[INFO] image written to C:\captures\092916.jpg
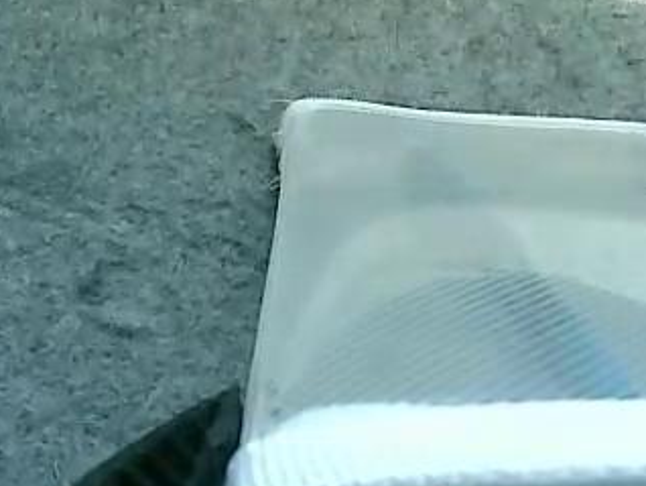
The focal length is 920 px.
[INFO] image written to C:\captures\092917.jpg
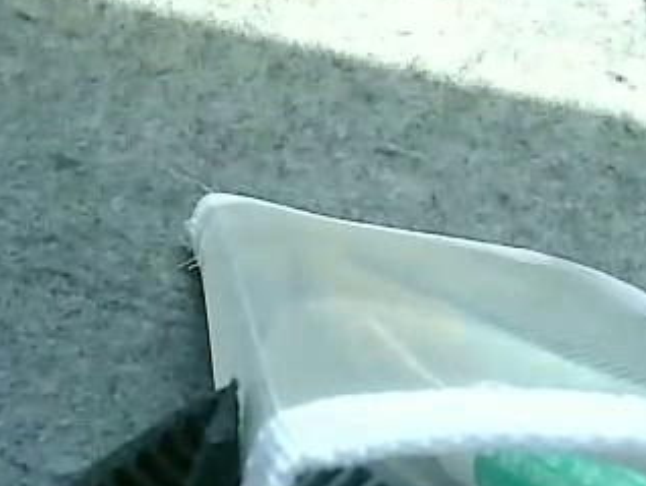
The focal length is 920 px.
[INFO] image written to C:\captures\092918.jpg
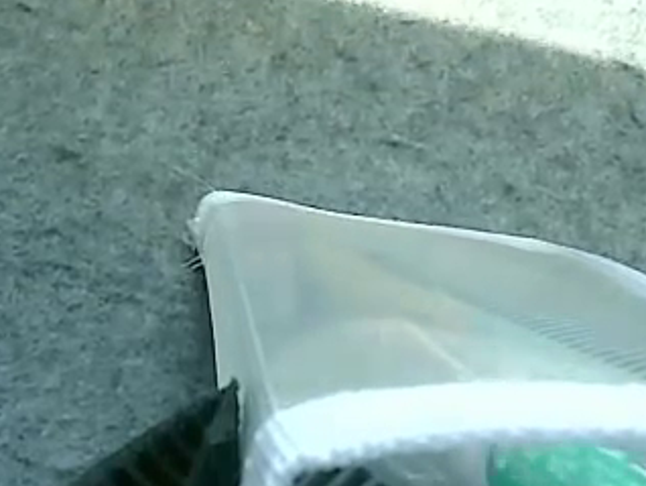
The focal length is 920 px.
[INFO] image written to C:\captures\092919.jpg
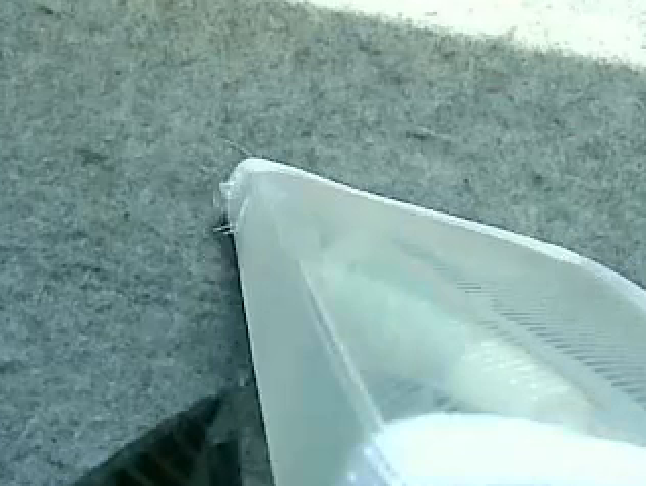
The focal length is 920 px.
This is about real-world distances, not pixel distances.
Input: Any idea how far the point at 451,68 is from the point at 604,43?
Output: 5.5cm
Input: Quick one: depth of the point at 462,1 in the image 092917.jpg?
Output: 34.4cm
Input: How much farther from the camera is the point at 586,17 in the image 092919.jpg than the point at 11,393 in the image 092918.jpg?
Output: 5.0cm
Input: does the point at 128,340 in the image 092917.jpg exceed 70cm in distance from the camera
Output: No
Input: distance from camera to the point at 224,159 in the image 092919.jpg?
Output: 31.1cm
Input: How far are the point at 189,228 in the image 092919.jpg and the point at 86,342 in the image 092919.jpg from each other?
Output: 5.0cm
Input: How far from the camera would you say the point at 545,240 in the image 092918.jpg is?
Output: 31.9cm
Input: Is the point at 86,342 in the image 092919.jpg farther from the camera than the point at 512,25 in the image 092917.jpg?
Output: No
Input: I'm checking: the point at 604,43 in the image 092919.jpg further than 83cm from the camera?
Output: No
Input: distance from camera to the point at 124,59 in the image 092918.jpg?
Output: 31.8cm
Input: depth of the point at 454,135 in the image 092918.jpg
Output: 32.5cm
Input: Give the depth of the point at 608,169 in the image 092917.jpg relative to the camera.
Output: 33.3cm
